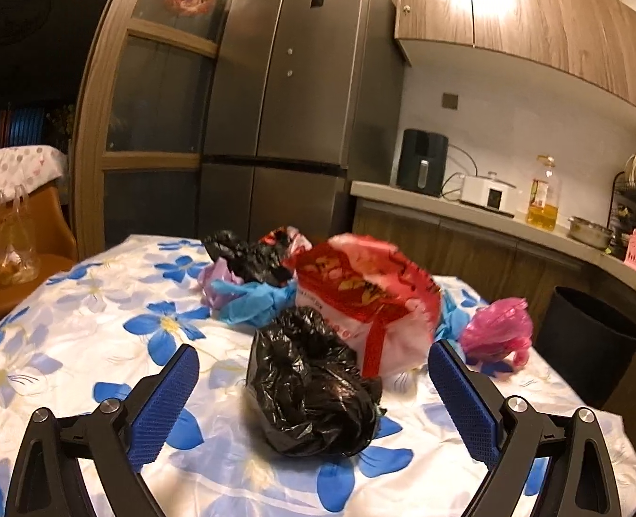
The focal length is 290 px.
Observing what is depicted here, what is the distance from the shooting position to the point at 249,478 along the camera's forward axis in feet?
0.425

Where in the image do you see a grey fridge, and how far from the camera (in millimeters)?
[288,107], 954 millimeters

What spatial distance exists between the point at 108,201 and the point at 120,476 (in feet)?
4.017

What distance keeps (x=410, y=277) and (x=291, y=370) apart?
11.9 cm

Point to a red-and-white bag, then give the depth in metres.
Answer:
[364, 297], 0.234 metres

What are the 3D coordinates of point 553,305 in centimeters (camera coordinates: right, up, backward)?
(40.0, -7.6, -36.2)

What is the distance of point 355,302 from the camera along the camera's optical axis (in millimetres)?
234

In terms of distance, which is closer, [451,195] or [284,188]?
[284,188]

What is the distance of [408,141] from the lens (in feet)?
3.946

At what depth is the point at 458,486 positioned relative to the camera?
139mm

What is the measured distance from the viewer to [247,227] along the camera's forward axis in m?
1.155

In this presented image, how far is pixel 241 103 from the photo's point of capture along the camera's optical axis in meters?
1.049

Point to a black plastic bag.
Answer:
[312,386]

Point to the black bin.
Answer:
(593, 339)

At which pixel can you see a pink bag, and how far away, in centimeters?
[498,327], 24.0 centimeters

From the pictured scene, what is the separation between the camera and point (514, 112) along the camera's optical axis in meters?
1.103

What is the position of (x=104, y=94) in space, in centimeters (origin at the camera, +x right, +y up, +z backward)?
(-80.2, 63.0, -72.6)

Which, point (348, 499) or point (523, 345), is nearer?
point (348, 499)

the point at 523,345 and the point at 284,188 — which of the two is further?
the point at 284,188

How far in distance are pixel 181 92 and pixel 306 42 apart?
64.4cm

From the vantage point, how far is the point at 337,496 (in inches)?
5.09

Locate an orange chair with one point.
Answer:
(49, 216)

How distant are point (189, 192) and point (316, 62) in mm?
850
